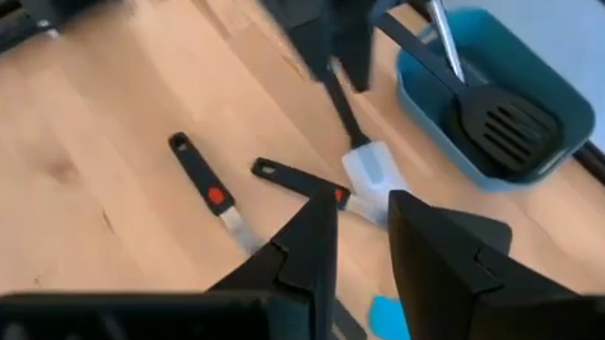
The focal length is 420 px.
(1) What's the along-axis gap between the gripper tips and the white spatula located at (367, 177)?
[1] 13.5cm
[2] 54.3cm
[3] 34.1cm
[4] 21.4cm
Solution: [3] 34.1cm
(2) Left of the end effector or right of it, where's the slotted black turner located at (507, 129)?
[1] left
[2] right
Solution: [2] right
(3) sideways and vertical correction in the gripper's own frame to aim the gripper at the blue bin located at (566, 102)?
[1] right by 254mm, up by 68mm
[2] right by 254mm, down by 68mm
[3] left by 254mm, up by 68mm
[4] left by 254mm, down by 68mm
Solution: [2] right by 254mm, down by 68mm
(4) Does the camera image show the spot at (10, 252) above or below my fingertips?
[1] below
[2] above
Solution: [1] below
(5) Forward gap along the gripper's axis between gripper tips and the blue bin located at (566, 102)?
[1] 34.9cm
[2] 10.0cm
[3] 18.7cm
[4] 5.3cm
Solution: [1] 34.9cm
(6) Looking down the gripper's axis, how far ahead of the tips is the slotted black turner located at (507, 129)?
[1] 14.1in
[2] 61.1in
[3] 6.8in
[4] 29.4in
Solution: [1] 14.1in
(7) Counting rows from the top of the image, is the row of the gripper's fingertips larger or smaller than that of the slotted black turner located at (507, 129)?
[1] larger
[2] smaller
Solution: [1] larger
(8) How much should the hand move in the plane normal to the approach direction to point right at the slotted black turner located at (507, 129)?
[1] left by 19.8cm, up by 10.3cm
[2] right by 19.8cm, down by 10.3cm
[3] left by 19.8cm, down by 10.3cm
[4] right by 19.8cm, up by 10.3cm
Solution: [2] right by 19.8cm, down by 10.3cm
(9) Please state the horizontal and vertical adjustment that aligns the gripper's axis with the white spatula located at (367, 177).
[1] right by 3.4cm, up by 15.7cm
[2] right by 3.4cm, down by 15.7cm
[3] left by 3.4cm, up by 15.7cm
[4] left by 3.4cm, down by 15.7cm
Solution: [2] right by 3.4cm, down by 15.7cm
